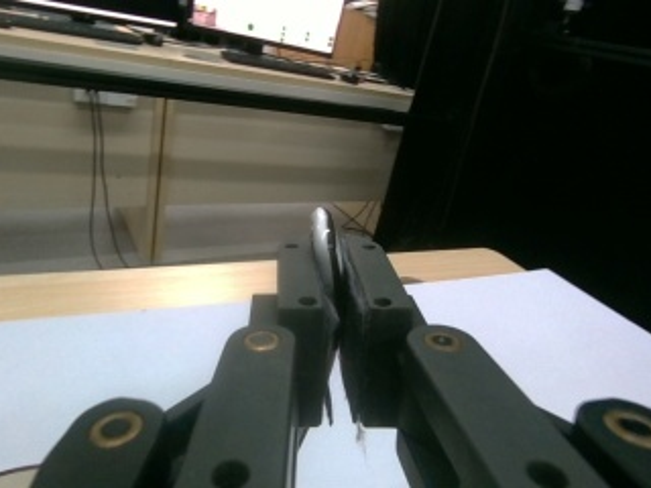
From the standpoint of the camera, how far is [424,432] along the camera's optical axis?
0.235 feet

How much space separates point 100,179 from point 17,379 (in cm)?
111.0

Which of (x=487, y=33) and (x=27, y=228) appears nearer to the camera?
(x=487, y=33)

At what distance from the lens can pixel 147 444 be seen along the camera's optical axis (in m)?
0.052

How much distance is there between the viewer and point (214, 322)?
0.390 m

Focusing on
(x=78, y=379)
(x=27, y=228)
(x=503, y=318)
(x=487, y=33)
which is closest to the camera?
(x=78, y=379)

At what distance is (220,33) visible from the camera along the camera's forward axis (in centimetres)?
151.5

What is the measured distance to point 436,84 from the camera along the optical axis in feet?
4.362

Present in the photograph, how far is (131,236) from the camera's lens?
1521 mm

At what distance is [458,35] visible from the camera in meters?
1.283

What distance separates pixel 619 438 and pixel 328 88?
1.558 m

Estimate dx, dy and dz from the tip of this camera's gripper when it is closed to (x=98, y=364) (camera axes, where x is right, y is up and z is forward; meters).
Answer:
(-0.168, -0.083, 0.199)

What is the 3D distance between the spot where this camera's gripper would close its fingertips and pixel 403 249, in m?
1.497

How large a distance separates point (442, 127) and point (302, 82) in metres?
0.480

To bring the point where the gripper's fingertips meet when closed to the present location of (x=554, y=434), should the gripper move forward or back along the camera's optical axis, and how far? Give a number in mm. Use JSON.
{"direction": "back", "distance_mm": 58}

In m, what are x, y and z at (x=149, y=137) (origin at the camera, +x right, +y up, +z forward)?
(-0.530, 0.321, 1.283)

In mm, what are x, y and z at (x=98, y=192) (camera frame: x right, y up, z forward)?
(-685, 157, 1273)

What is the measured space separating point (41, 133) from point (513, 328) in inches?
47.75

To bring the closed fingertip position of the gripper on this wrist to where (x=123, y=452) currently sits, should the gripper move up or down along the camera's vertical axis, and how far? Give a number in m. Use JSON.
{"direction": "down", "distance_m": 0.017}

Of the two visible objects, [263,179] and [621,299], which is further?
[263,179]

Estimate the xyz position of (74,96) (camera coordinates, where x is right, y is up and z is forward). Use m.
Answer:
(-0.673, 0.396, 1.121)

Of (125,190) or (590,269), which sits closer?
(590,269)

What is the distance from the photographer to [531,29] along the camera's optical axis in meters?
1.306

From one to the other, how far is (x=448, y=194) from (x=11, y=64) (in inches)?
49.20

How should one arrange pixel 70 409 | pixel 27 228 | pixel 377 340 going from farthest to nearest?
1. pixel 27 228
2. pixel 70 409
3. pixel 377 340

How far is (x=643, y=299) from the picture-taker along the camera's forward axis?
111.0 centimetres

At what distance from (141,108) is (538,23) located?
3.802ft
